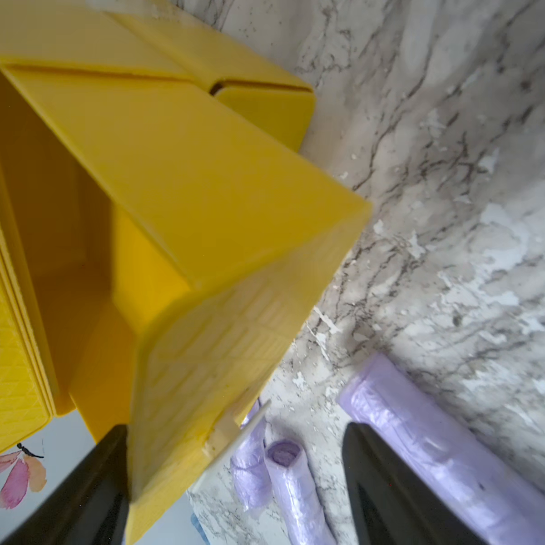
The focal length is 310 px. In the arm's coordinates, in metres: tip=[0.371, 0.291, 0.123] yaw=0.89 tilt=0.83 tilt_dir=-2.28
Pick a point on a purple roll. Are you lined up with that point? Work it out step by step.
Purple roll: at (292, 481)
Going straight down, the gripper lands at: (395, 305)
Error right in the picture ≈ -0.034 m
Error up in the picture ≈ -0.159 m
Picture right, in the arm's axes = (cos(yaw), sin(yaw)) = (cos(0.89), sin(0.89)) = (0.629, 0.777)
Picture up, in the arm's axes = (-sin(yaw), cos(yaw)) = (-0.777, 0.629)
Move = error right · picture right + error up · picture up = -0.034 · (0.629, 0.777) + (-0.159) · (-0.777, 0.629) = (0.102, -0.126) m
New position = tip + move = (0.371, 0.291) + (0.102, -0.126) = (0.473, 0.165) m
Length of the move = √(0.102² + (-0.126)²) = 0.162 m
Lined up (within 0.02 m)? 0.162 ≥ 0.02, so no
